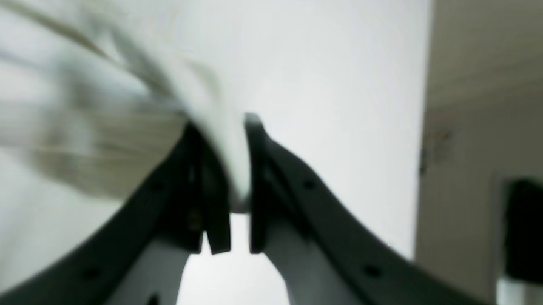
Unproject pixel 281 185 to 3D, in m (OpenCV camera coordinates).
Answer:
(0.002, 0.009, 0.087)

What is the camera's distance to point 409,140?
51.4 cm

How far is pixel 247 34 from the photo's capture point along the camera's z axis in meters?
0.346

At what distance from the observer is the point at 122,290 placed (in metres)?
0.055

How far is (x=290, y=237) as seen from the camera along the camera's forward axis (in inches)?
3.26

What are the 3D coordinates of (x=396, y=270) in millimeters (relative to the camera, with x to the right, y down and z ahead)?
(22, 21, 61)

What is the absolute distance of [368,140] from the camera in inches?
17.82

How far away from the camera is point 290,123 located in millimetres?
371

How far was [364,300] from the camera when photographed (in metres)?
0.054

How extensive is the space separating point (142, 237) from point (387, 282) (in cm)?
4.6

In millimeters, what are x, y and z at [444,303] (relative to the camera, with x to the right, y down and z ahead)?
(27, 24, 55)

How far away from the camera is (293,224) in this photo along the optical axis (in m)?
0.078

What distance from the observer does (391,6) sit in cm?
50.8
